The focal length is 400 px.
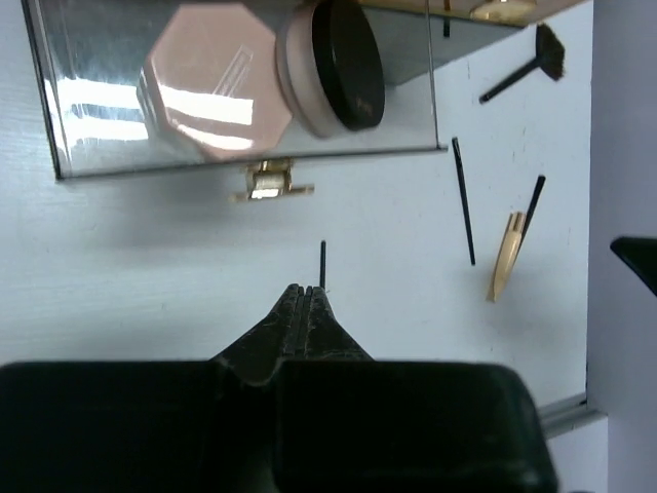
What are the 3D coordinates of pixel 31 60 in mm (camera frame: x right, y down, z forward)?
(-214, -141, 295)

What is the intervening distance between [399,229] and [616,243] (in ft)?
0.672

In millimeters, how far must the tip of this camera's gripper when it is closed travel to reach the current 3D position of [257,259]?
242

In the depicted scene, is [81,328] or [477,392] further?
[81,328]

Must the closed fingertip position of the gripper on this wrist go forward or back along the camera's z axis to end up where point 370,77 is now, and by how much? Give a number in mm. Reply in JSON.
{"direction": "forward", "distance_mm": 47}

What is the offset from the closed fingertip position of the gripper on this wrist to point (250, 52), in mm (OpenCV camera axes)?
(-25, -104, 27)

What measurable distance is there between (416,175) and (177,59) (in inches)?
13.90

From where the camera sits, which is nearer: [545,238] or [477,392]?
[477,392]

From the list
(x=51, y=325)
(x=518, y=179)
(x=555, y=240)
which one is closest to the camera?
(x=51, y=325)

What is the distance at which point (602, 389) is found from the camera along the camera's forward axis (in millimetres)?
689

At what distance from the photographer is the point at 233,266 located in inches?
14.76

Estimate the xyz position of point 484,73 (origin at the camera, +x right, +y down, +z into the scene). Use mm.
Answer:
(211, -229, 517)

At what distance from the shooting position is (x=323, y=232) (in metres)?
0.418

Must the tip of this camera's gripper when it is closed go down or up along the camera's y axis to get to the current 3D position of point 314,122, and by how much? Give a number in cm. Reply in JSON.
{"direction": "up", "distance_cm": 7.7}

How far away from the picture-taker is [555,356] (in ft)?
2.020

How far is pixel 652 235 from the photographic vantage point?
24.21 inches

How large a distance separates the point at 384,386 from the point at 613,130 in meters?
0.810

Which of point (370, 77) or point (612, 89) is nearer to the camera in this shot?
point (370, 77)

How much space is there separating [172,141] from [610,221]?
2.391 ft

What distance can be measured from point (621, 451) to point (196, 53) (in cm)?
86.7

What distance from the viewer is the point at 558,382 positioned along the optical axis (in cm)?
62.4

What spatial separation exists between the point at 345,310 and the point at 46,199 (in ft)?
0.945

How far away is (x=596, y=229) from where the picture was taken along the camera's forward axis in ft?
2.193

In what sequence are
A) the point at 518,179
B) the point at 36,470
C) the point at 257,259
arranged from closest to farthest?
the point at 36,470, the point at 257,259, the point at 518,179

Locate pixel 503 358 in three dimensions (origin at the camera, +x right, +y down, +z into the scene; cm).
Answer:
(25.5, 15.1, 55.8)

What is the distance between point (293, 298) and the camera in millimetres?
128

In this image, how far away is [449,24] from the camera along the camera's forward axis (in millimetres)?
285
